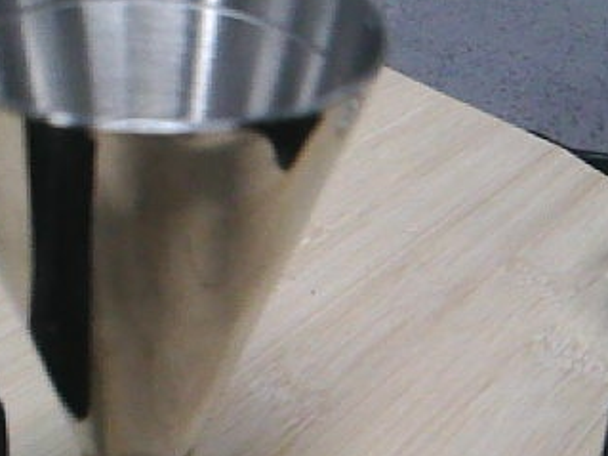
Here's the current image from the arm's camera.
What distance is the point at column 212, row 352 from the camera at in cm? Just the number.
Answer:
10.3
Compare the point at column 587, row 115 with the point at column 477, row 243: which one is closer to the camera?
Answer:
point at column 477, row 243
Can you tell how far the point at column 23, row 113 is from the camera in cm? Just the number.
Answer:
7.8
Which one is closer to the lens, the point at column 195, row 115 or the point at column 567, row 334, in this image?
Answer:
point at column 195, row 115
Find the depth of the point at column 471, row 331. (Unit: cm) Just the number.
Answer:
23.4
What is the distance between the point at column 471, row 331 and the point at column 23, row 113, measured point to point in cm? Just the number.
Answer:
17.2
